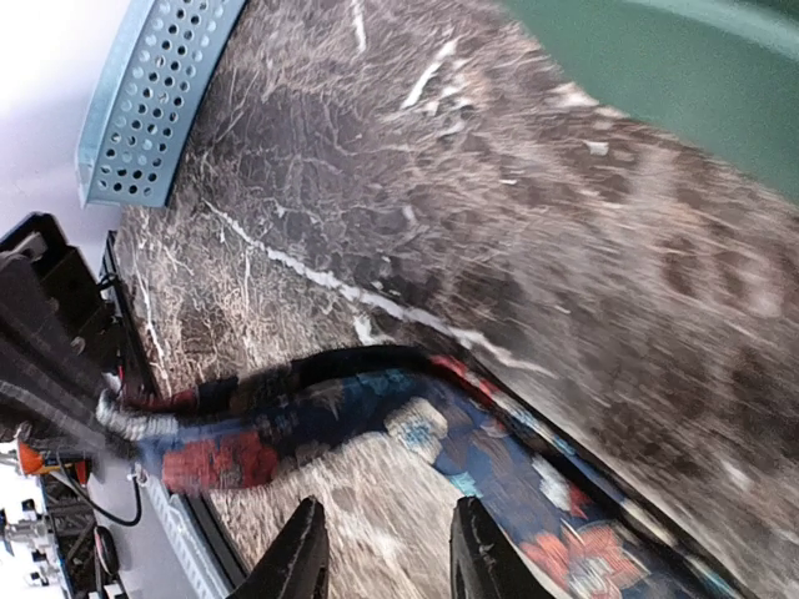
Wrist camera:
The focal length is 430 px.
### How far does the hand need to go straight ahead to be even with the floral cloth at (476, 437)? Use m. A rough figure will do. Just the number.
0.04

